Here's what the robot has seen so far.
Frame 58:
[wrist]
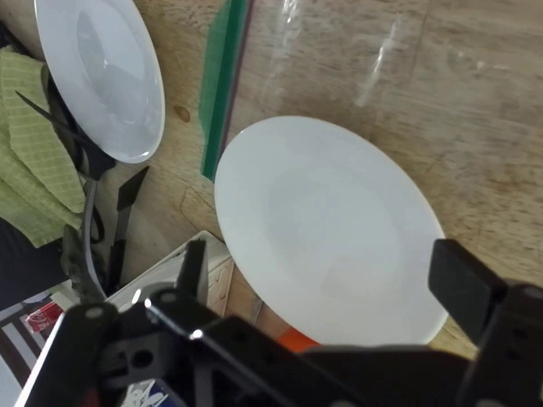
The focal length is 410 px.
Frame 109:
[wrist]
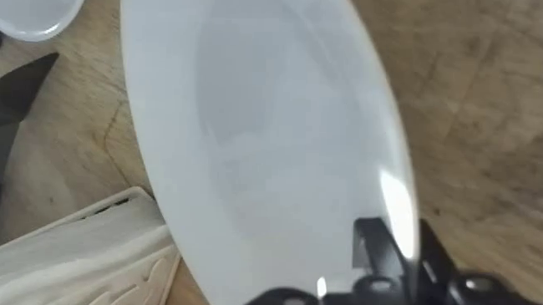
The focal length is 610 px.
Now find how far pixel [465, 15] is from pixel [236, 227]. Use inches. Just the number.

4.9

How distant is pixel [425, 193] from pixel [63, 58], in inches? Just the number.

8.3

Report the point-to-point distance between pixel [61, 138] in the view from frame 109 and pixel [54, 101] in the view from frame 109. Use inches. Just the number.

0.9

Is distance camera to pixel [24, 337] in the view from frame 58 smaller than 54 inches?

no

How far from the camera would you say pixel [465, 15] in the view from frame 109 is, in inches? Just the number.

6.6

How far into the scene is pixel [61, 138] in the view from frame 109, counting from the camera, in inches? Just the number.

13.8

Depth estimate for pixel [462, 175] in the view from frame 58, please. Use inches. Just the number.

8.0

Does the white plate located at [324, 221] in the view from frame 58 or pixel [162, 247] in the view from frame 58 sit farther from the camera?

pixel [162, 247] in the view from frame 58

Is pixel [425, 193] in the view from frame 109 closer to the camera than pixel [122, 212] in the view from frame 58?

yes

